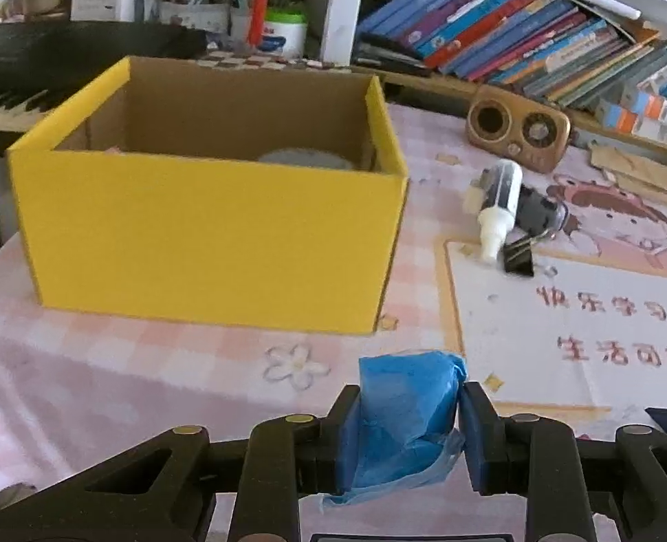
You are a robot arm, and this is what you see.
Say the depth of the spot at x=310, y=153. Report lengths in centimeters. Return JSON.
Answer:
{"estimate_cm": 47.4}
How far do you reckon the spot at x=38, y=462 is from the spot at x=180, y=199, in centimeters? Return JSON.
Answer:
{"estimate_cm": 17.0}
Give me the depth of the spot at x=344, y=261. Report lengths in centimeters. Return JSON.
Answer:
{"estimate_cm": 30.4}
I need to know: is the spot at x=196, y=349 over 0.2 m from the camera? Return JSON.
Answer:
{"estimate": true}
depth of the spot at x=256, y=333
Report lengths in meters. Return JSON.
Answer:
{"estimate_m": 0.332}
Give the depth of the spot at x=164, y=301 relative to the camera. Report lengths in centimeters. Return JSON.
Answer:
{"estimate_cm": 32.0}
